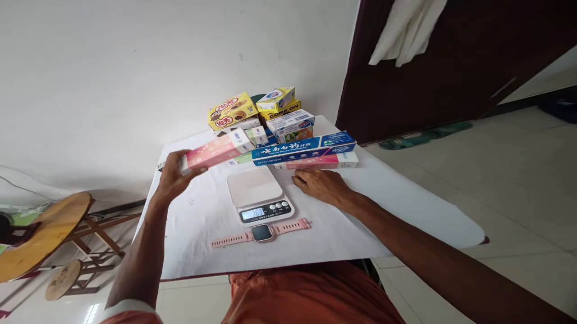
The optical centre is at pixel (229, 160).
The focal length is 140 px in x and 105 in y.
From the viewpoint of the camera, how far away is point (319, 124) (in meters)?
0.508

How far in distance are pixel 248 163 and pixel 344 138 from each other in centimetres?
26.5

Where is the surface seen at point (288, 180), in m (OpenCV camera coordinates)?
(0.159, 0.071, 0.392)

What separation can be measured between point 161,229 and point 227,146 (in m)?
0.258

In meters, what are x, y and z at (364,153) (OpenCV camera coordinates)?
(0.349, -0.025, 0.375)

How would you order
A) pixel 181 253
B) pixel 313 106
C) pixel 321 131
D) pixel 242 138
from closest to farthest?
1. pixel 242 138
2. pixel 181 253
3. pixel 321 131
4. pixel 313 106

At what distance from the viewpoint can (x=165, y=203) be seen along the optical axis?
0.944 feet

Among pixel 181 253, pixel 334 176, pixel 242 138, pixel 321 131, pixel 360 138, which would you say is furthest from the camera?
pixel 360 138

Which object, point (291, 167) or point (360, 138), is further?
point (360, 138)

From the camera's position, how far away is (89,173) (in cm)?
119.0

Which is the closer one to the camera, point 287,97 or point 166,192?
point 166,192

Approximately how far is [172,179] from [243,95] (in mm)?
380

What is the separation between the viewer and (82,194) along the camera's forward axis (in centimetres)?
109.5

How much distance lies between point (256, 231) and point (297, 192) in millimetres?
157

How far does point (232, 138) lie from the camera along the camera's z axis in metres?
0.296

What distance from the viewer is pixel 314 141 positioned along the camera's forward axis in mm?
356

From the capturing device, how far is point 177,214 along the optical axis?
447 millimetres

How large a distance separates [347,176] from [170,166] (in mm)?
405

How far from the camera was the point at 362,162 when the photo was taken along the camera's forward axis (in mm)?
358

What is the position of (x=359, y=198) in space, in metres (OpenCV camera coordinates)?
(0.240, 0.092, 0.267)

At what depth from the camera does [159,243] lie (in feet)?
0.939

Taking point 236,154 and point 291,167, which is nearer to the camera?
point 236,154

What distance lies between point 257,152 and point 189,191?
294 millimetres
